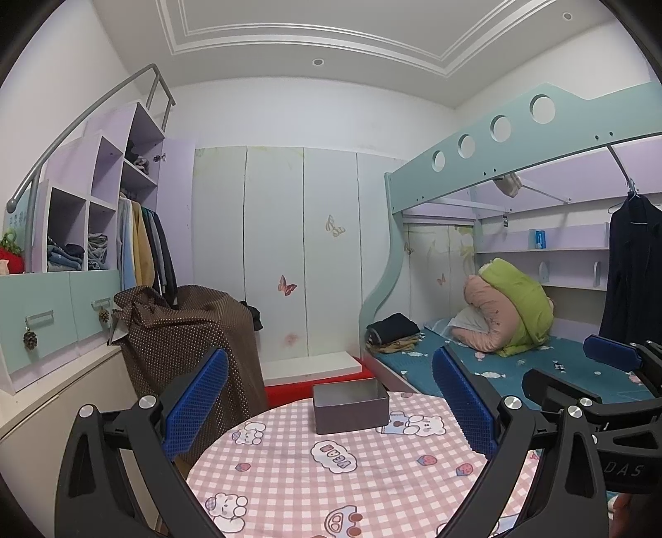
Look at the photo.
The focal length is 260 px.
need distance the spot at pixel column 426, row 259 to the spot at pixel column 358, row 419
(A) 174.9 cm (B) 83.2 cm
A
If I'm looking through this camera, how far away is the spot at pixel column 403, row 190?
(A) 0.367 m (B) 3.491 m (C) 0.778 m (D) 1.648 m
D
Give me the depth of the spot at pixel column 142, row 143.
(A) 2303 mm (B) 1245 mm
B
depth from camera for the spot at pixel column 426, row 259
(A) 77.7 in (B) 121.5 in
A
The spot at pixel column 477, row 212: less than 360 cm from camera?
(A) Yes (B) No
A
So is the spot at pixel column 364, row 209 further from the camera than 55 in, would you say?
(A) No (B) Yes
B
